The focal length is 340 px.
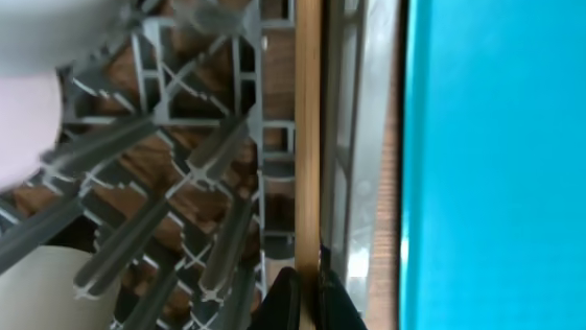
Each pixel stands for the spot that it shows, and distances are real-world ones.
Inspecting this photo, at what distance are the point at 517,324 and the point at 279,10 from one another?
28.9 centimetres

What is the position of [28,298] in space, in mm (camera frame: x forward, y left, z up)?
(172, 131, -66)

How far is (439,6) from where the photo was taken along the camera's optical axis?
183mm

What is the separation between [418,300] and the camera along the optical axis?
252mm

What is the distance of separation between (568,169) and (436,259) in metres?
0.105

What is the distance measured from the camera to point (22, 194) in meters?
0.234

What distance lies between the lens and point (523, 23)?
0.184 m

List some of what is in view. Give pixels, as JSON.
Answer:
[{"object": "wooden chopstick", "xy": [308, 133]}]

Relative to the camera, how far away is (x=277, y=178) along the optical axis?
0.200 metres

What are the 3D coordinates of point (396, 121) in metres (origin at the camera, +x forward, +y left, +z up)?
(0.205, -0.063, 0.027)

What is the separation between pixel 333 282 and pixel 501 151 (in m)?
0.182

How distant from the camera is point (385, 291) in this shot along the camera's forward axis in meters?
0.252

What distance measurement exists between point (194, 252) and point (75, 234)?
2.93 inches

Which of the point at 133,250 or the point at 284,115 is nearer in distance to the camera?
the point at 133,250

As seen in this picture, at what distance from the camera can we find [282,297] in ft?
0.244

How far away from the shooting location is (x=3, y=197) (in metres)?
0.224

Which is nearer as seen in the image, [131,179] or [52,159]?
[52,159]

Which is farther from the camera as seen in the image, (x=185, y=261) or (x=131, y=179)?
(x=185, y=261)
